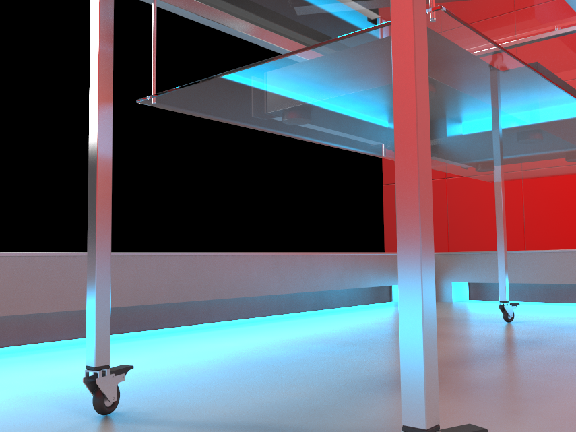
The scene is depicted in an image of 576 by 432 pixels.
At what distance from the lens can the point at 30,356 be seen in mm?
1464

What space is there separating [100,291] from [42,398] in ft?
0.90

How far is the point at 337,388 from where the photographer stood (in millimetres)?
1036

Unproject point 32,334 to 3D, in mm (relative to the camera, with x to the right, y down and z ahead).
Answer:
(-720, 334, 1704)

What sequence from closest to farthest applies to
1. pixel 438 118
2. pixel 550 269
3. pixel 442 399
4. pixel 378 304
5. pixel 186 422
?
pixel 186 422 → pixel 442 399 → pixel 438 118 → pixel 550 269 → pixel 378 304

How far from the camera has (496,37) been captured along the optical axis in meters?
1.25

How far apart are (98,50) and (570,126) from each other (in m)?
0.87

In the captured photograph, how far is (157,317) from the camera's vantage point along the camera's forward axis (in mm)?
2023

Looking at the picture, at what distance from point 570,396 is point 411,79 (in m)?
0.67

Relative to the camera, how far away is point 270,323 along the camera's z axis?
2.12 metres

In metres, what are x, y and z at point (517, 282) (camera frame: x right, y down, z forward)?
(1.08, 0.31, 2.79)

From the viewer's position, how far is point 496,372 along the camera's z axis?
1152 millimetres

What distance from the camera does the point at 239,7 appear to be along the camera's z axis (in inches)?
43.0

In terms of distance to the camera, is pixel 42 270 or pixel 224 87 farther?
pixel 42 270

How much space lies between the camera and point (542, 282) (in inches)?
107

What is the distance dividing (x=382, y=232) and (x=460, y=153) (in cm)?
280

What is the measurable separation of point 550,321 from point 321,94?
1508mm

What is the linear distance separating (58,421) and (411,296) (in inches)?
23.2

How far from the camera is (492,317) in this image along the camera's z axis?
2.22m

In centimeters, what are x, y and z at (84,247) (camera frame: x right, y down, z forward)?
(-84, 13, 249)

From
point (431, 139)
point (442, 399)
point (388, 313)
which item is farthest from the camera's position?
point (388, 313)

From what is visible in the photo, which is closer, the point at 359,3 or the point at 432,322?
the point at 432,322

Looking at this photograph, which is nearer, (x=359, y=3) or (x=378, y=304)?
(x=359, y=3)
